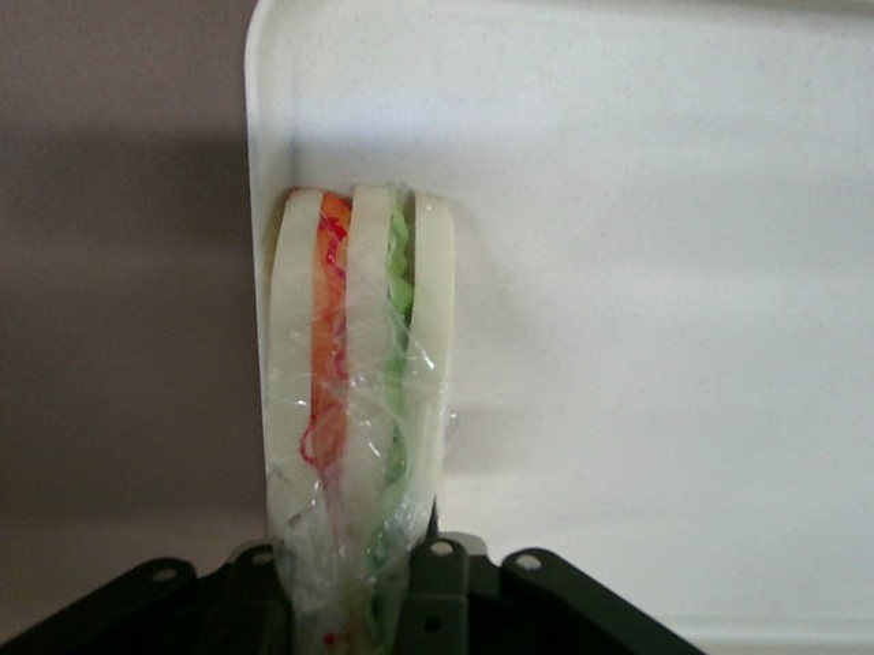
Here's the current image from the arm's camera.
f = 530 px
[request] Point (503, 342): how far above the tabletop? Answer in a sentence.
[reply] Point (503, 342) is 0.0 inches above the tabletop.
